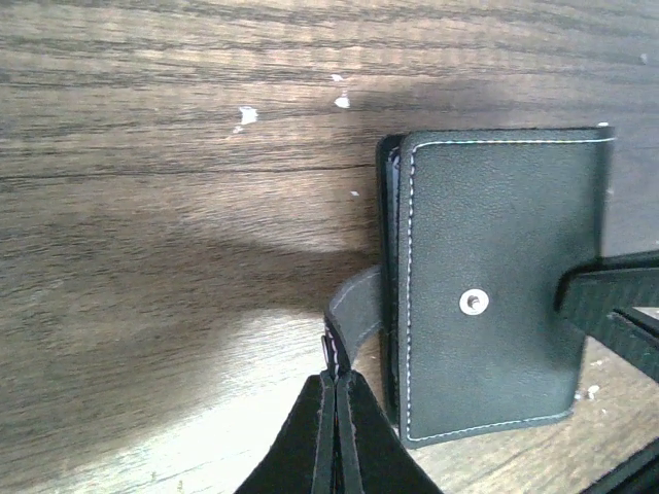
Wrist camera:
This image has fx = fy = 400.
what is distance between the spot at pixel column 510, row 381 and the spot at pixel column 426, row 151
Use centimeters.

They're about 8.7cm apart.

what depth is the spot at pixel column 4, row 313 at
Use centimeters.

It's 9.5cm away.

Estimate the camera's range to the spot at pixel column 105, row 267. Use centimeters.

Depth: 10.5cm.

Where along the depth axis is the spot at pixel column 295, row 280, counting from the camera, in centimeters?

Estimated at 12.9cm.

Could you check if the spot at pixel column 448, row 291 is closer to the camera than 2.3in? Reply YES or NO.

NO.

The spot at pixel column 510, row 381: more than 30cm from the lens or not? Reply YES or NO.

NO.

